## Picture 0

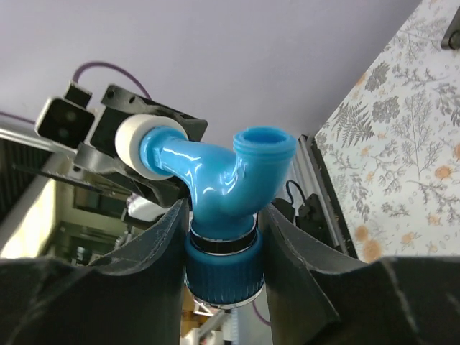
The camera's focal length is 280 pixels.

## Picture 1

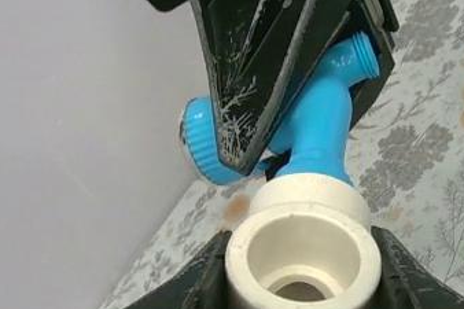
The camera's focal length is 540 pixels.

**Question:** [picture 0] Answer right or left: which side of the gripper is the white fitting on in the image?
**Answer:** left

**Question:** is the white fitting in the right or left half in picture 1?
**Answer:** right

